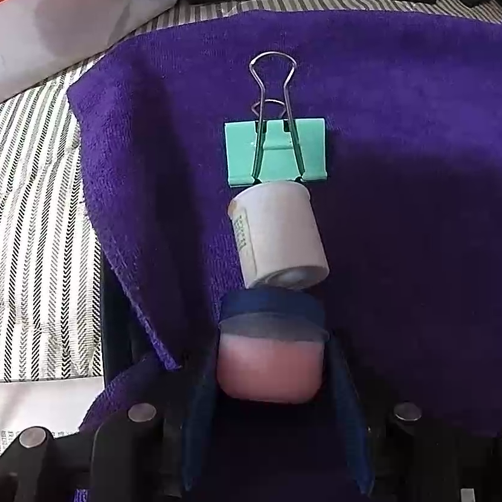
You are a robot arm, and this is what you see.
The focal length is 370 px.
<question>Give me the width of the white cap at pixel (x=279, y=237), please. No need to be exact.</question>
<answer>3 cm</answer>
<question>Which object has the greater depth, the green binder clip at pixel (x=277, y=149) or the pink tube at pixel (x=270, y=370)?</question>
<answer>the green binder clip</answer>
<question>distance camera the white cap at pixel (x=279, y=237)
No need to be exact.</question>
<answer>12 cm</answer>
